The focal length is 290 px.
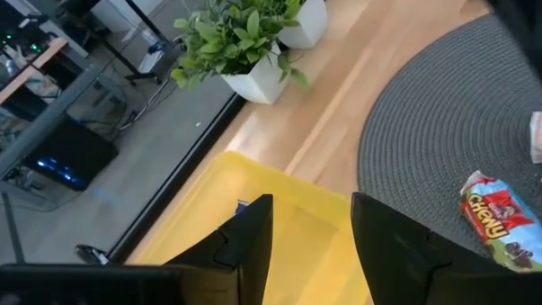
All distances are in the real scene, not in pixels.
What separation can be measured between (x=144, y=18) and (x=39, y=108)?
4.288 feet

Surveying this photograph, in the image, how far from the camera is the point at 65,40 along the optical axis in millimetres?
2388

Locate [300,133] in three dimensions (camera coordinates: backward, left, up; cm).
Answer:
(-36.4, -3.7, 2.3)

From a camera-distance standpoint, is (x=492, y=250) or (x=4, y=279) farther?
(x=492, y=250)

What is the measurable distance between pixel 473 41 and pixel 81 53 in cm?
356.4

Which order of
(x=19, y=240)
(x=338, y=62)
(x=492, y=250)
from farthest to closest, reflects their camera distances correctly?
1. (x=19, y=240)
2. (x=338, y=62)
3. (x=492, y=250)

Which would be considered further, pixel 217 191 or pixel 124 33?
pixel 124 33

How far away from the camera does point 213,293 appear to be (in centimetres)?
4.7

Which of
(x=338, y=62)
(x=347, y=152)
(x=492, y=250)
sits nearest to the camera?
(x=492, y=250)

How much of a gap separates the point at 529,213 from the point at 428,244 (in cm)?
18.6

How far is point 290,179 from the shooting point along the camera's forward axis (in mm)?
250

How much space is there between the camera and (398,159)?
0.276m

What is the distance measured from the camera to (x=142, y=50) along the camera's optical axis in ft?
11.054

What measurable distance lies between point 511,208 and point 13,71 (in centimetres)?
302.9

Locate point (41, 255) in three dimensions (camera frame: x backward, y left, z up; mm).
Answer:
(-2219, 1747, -782)

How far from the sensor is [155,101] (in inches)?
113.00

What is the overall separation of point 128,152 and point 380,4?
2.527 metres

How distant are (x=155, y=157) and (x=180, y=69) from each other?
6.617 feet

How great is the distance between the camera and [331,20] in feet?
1.587

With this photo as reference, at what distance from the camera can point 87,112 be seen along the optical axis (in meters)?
2.715

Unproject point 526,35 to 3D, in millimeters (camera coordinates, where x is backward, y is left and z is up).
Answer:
(-144, -129, 59)

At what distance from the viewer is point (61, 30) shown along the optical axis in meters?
2.773

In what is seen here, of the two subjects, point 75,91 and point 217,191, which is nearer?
point 217,191
